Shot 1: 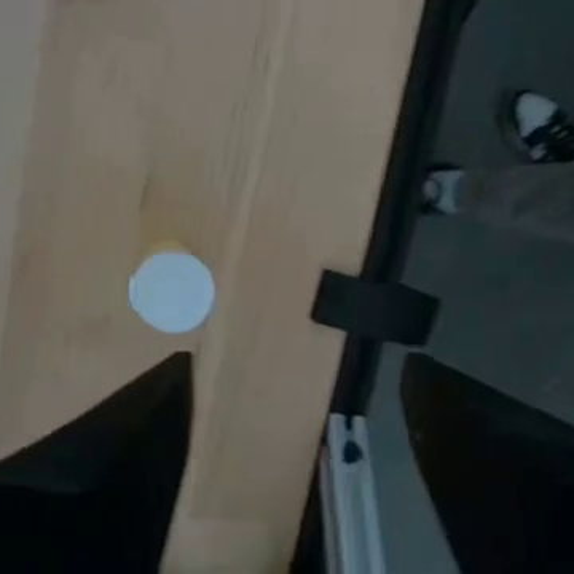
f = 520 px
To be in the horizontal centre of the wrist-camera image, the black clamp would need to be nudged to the left.
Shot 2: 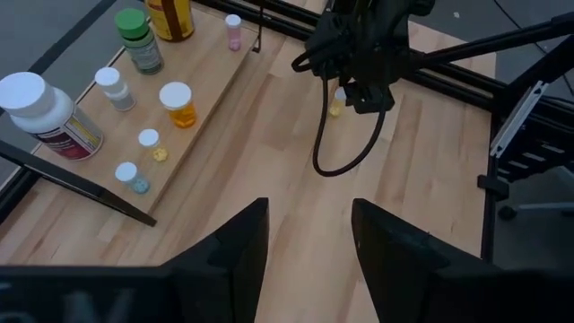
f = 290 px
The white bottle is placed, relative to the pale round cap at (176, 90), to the left in this shot.
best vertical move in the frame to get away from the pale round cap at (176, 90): down
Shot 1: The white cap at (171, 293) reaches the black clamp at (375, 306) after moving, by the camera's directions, 3.2 inches right, 0.2 inches down and 2.9 inches forward.
